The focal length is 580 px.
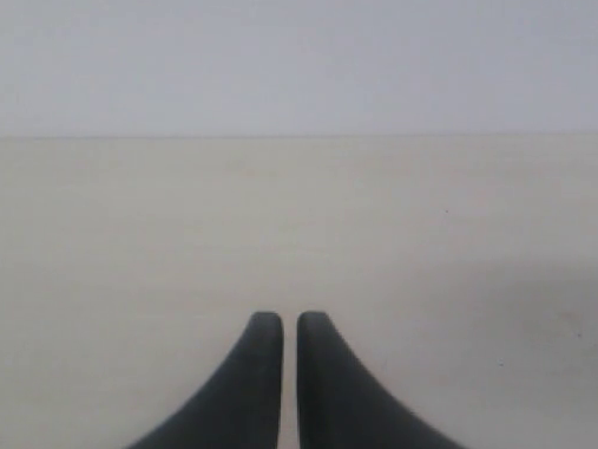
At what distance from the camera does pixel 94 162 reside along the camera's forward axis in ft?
2.021

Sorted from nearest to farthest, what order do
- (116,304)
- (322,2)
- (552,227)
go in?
(116,304)
(552,227)
(322,2)

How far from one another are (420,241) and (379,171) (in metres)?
0.131

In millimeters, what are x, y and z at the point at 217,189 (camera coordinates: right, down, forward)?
(-79, -34, 563)

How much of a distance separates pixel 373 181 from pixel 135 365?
0.304 metres

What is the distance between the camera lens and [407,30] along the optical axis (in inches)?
23.97

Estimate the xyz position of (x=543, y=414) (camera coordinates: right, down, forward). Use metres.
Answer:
(0.137, 0.107, 0.332)

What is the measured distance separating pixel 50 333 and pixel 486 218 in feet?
1.189

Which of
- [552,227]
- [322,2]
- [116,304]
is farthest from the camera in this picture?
[322,2]

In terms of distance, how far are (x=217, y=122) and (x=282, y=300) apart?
30.6 centimetres

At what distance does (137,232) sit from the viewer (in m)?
0.498

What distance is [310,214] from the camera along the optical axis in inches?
20.50

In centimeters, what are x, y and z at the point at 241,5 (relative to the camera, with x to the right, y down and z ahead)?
(-5.9, -22.2, 58.8)

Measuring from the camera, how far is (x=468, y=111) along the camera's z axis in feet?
2.166

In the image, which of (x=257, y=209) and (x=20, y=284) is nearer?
(x=20, y=284)

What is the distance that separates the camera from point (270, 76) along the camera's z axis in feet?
2.072

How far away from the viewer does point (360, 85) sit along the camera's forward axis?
64.2 centimetres

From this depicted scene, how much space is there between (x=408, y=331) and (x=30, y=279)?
283 mm

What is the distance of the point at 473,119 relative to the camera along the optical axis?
2.182ft

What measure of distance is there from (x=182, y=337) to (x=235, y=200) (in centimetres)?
18.6

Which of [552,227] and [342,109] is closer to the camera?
[552,227]

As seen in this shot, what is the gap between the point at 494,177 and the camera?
580 mm
